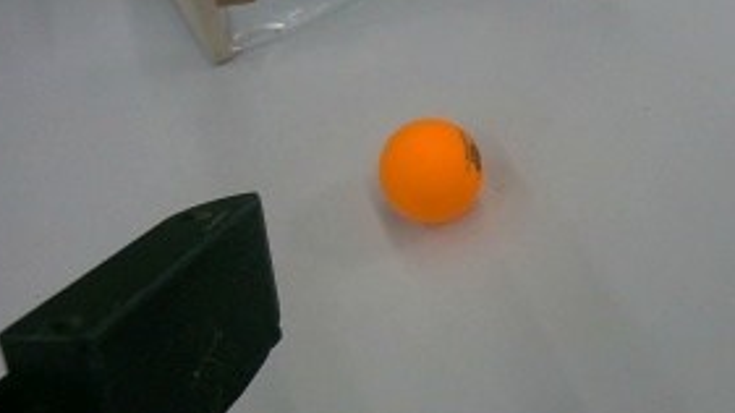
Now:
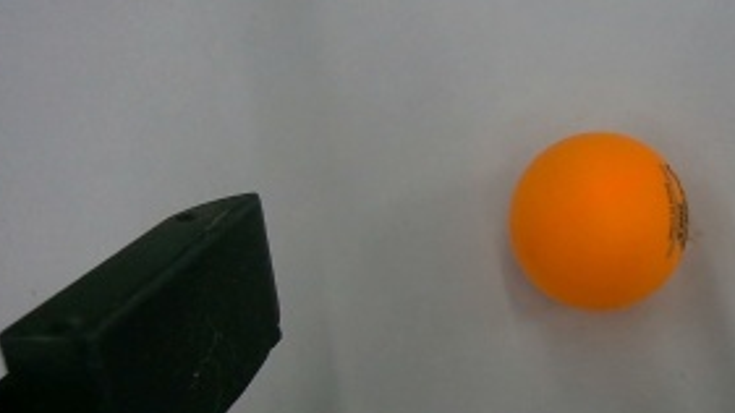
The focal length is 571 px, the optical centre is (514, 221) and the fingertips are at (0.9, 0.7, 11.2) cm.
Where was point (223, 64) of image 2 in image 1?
[181, 139]
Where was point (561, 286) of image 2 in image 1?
[413, 202]
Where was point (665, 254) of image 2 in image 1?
[465, 169]
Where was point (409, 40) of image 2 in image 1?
[309, 108]
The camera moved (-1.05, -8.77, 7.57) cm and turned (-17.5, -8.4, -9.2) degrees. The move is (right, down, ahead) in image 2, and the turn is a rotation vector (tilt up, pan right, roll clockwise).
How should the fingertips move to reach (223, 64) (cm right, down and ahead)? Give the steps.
Same point in image 1: (181, 139)
Lens distortion: small
With the camera's turn undone = (181, 139) rotated by (17.5, 8.4, 9.2) degrees = (288, -89)
Disparity in y = -89 - 64 = -153 px
Pixels from centre = -89 - 221 = -310 px
Depth = (focal length * move down - pixels from centre * move ahead) / disparity = (571 * (-8.77) - (-310) * 7.57) / (-153) = (-5007.67 - (-2346.7)) / (-153) = -2660.97 / (-153) = 17.4 cm
Right of the camera = (x - centre x) * depth / focal length = (223 - 514) * 17.4 / 571 = -8.9 cm
Down from the camera = (y - centre y) * depth / focal length = (64 - 221) * 17.4 / 571 = -4.8 cm
From the fingertips = (right, down, depth) - fingertips = (-8.9, -4.8, 17.4) - (0.9, 0.7, 11.2) = (-9.8, -5.5, 6.2) cm
Between the fingers? no
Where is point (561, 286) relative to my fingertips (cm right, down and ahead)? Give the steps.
Same point in image 1: (413, 202)
Lens distortion: small
With the camera's turn undone = (413, 202) rotated by (17.5, 8.4, 9.2) degrees = (514, 12)
Disparity in y = 12 - 286 = -274 px
Pixels from centre = 12 - 221 = -209 px
Depth = (focal length * move down - pixels from centre * move ahead) / disparity = (571 * (-8.77) - (-209) * 7.57) / (-274) = (-5007.67 - (-1582.13)) / (-274) = -3425.54 / (-274) = 12.5 cm
Right of the camera = (x - centre x) * depth / focal length = (561 - 514) * 12.5 / 571 = 1.0 cm
Down from the camera = (y - centre y) * depth / focal length = (286 - 221) * 12.5 / 571 = 1.4 cm
From the fingertips = (right, down, depth) - fingertips = (1.0, 1.4, 12.5) - (0.9, 0.7, 11.2) = (0.1, 0.7, 1.3) cm
Between the fingers? maybe
